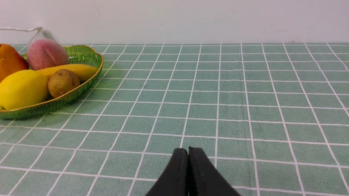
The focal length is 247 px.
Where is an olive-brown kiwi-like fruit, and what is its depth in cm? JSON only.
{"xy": [63, 83], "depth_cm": 42.0}
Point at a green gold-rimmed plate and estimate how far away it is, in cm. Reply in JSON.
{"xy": [81, 53], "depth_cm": 55.7}
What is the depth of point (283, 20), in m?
0.568
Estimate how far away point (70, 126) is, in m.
0.397
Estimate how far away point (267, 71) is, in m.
0.498
